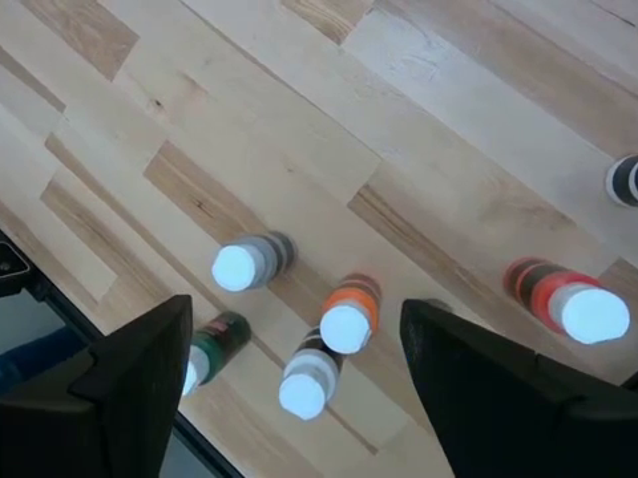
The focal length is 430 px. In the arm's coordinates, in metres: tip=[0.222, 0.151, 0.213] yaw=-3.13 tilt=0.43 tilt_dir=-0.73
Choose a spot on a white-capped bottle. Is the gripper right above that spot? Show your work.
White-capped bottle: pixel (313, 371)
Going straight down, the gripper lands at: (368, 245)
Offset right in the picture ≈ -0.023 m
Offset up in the picture ≈ -0.068 m
Picture right, in the arm's axes = (cos(yaw), sin(yaw)) = (cos(-3.13), sin(-3.13)) = (-1.000, -0.012)
Picture up, in the arm's axes = (-sin(yaw), cos(yaw)) = (0.012, -1.000)
Move = offset right × picture right + offset up × picture up = -0.023 × (-1.000, -0.012) + (-0.068) × (0.012, -1.000) = (0.022, 0.068) m
Goal = tip + move = (0.222, 0.151) + (0.022, 0.068) = (0.244, 0.219) m
Length of the move = √(0.022² + 0.068²) = 0.071 m
Lined up (within 0.02 m)? 0.071 ≥ 0.02, so no
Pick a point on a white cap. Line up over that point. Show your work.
White cap: pixel (590, 312)
Going straight down, the gripper lands at: (368, 245)
Offset right in the picture ≈ 0.110 m
Offset up in the picture ≈ -0.020 m
Picture right, in the arm's axes = (cos(yaw), sin(yaw)) = (cos(-3.13), sin(-3.13)) = (-1.000, -0.012)
Picture up, in the arm's axes = (-sin(yaw), cos(yaw)) = (0.012, -1.000)
Move = offset right × picture right + offset up × picture up = 0.110 × (-1.000, -0.012) + (-0.020) × (0.012, -1.000) = (-0.110, 0.019) m
Goal = tip + move = (0.222, 0.151) + (-0.110, 0.019) = (0.112, 0.170) m
Length of the move = √((-0.110)² + 0.019²) = 0.112 m
Already lined up (within 0.02 m)? 0.112 ≥ 0.02, so no
